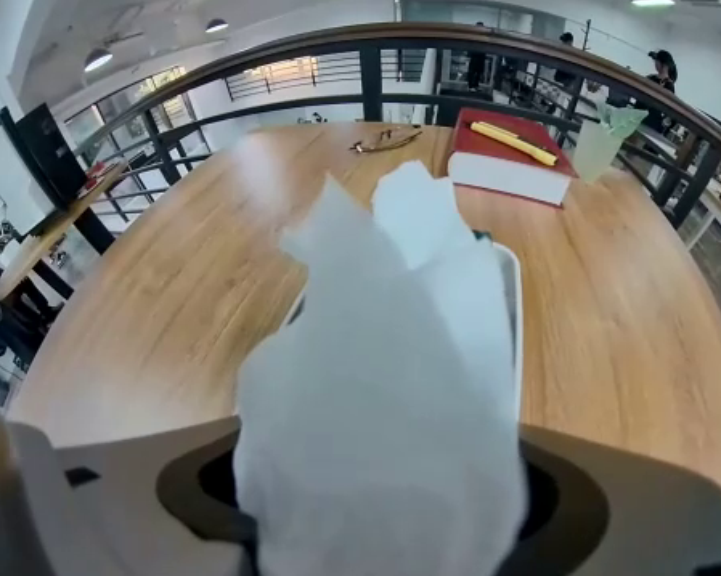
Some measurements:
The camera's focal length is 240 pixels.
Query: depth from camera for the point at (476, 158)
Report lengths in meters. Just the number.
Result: 0.274
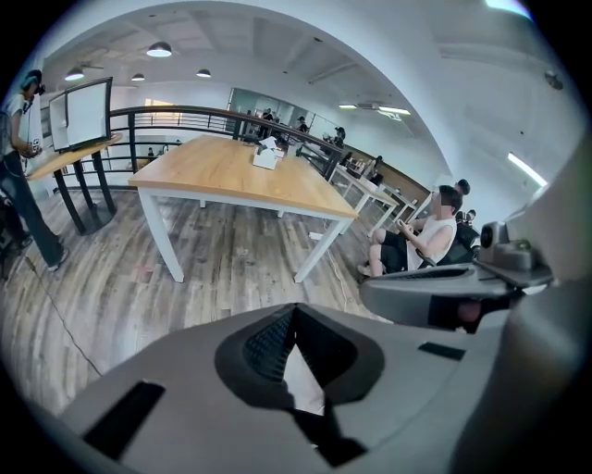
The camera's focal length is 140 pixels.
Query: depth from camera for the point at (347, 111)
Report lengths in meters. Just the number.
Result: 4.670
